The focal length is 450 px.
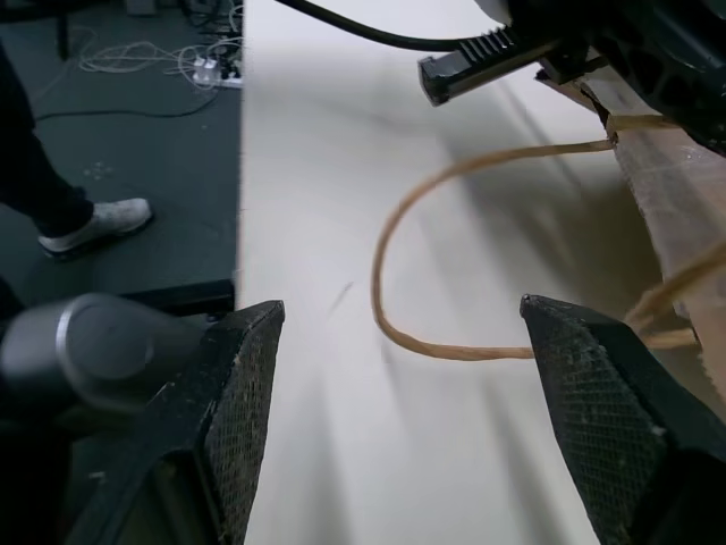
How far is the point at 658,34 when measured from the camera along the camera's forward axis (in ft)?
0.339

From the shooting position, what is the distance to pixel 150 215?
107.0cm

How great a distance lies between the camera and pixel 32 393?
278mm

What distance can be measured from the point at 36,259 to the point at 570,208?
1.161 m

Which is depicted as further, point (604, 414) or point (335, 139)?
point (335, 139)

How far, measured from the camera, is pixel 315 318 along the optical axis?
0.177 metres

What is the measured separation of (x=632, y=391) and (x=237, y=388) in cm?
5.8

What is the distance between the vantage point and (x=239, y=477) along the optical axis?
0.070m

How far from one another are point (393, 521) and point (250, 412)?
85 millimetres

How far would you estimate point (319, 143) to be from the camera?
236 mm

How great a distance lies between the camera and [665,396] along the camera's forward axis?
6.2 centimetres

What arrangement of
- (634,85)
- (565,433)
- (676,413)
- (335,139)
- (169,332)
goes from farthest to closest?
(169,332), (335,139), (634,85), (565,433), (676,413)

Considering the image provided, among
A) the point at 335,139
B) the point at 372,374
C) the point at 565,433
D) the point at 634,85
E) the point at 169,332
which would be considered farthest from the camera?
the point at 169,332

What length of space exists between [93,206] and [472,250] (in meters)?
1.048

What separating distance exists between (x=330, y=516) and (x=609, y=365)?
10.4 centimetres

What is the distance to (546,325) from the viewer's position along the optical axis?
0.295ft

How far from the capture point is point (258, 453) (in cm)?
8.0

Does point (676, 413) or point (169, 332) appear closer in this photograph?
point (676, 413)

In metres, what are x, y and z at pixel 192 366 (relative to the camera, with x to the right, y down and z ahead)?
(-0.026, 0.014, 0.070)

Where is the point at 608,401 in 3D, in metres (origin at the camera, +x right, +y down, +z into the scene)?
(0.038, 0.019, 0.068)

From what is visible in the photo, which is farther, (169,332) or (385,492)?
(169,332)

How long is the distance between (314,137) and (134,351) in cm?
20.1

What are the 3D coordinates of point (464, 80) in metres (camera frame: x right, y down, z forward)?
(0.034, -0.063, 0.145)
